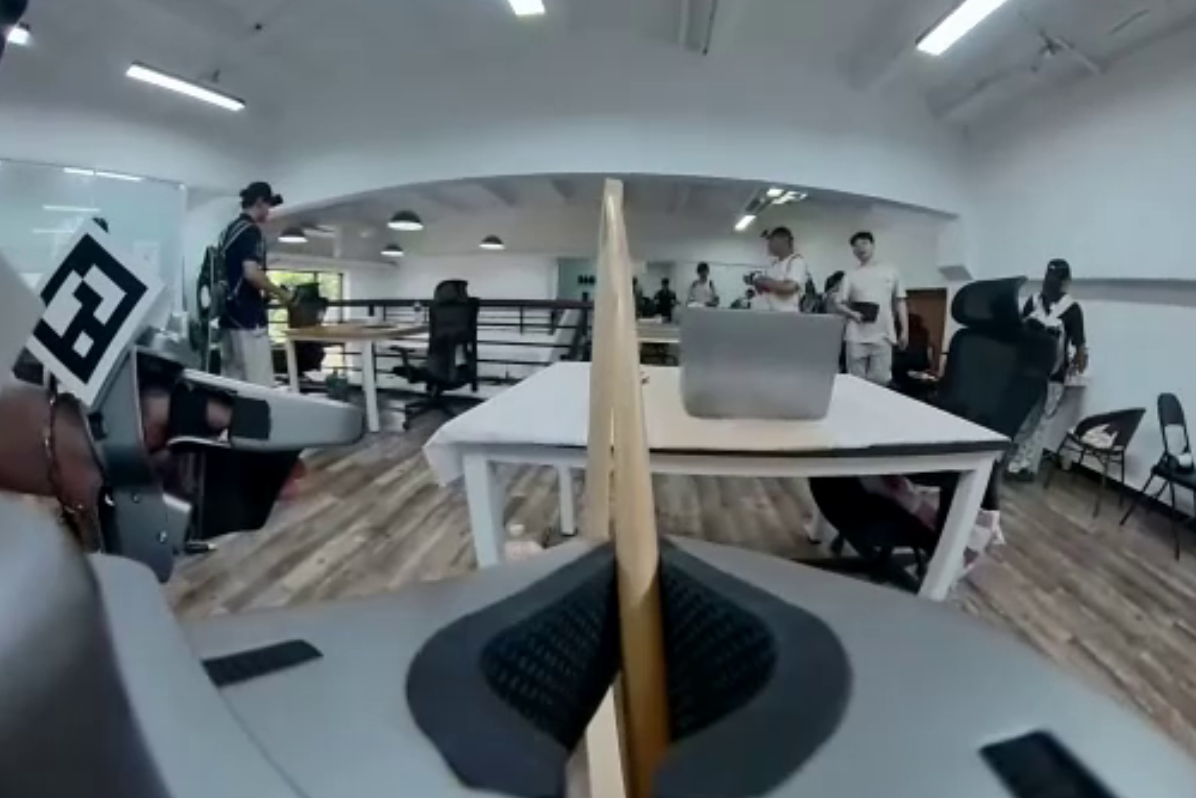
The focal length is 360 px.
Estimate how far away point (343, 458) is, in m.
2.05
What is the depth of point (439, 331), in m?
2.67
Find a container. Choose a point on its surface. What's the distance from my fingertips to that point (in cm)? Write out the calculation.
Where the fingertips would meet: pixel (614, 527), depth ≈ 10.7 cm
Container: pixel (756, 358), depth ≈ 78.4 cm
Ahead = object depth - fingertip depth = 78.4 - 10.7 = 67.7 cm
Right of the fingertips ≈ 27.4 cm
Down from the fingertips ≈ -5.1 cm
Total distance = sqrt(ahead^2 + right^2 + down^2) = sqrt(67.7^2 + 27.4^2 + (-5.1)^2) = 73.2 cm
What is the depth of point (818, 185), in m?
3.15
